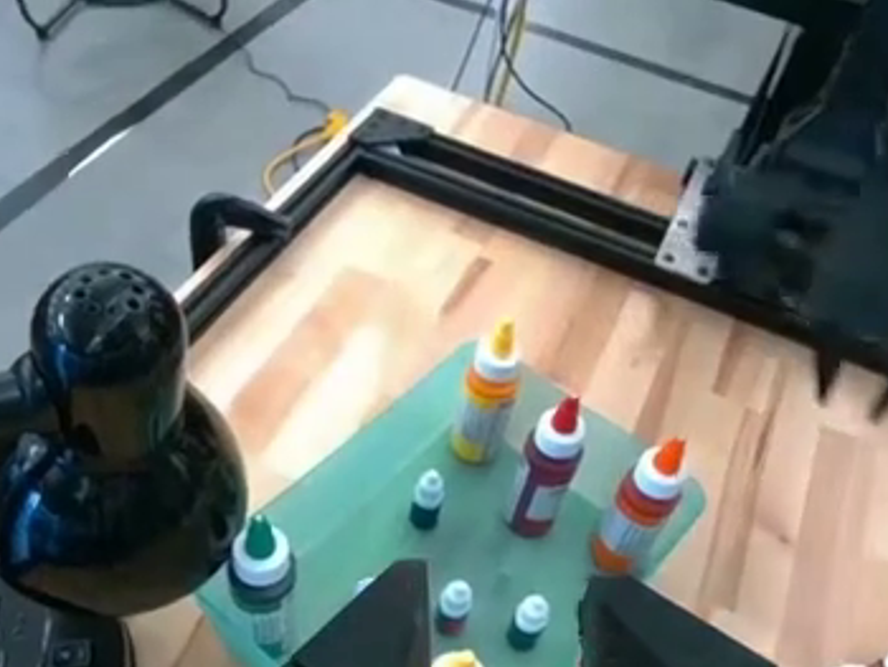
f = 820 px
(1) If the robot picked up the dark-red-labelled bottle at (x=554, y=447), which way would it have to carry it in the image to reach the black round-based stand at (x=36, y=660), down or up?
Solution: down
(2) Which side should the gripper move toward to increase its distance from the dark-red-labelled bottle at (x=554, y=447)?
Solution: left
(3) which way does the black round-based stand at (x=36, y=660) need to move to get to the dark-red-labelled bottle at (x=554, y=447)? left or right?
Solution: right
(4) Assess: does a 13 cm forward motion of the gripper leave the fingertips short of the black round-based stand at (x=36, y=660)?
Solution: yes
